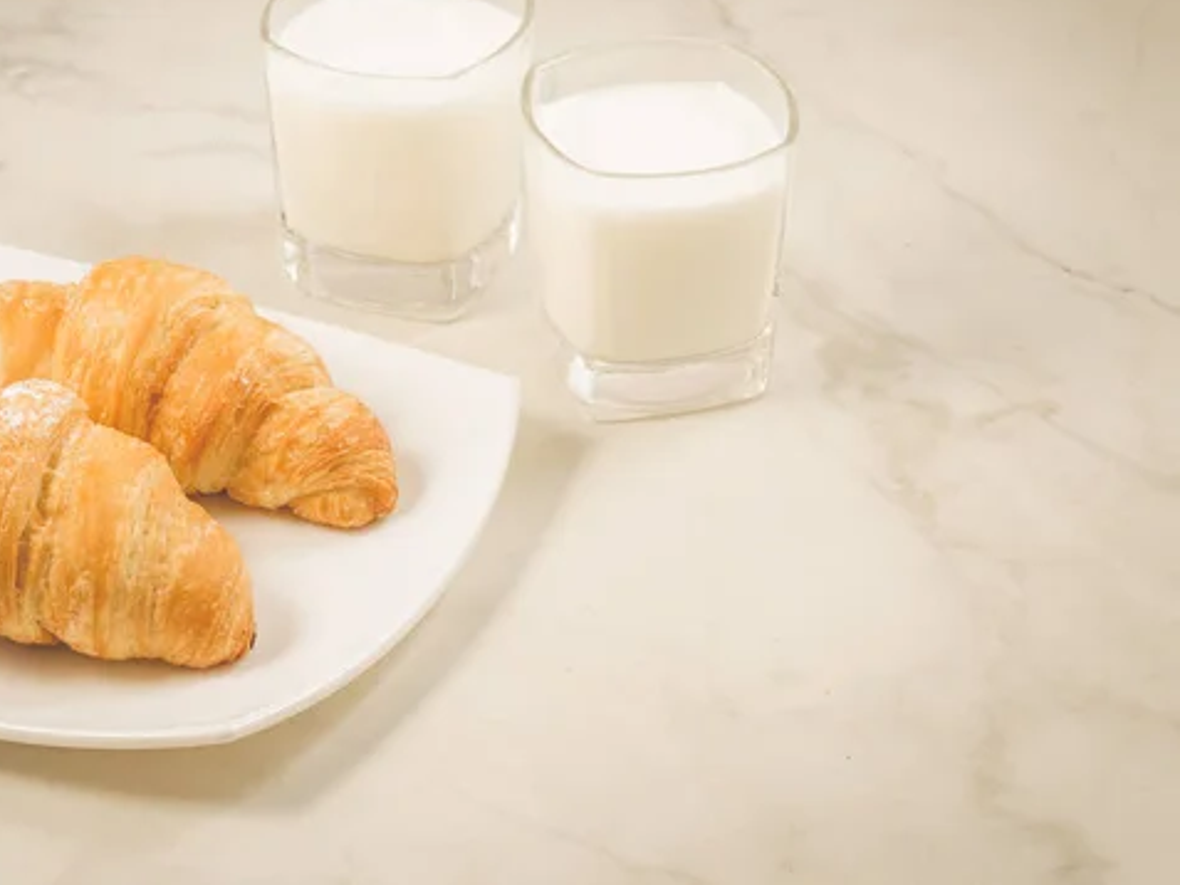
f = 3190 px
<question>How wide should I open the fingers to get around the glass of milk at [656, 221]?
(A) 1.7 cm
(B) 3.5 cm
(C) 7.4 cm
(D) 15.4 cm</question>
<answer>(C) 7.4 cm</answer>
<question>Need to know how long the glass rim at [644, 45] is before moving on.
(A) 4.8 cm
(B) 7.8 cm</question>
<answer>(B) 7.8 cm</answer>
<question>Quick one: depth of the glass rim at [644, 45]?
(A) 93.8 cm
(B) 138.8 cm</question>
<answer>(A) 93.8 cm</answer>
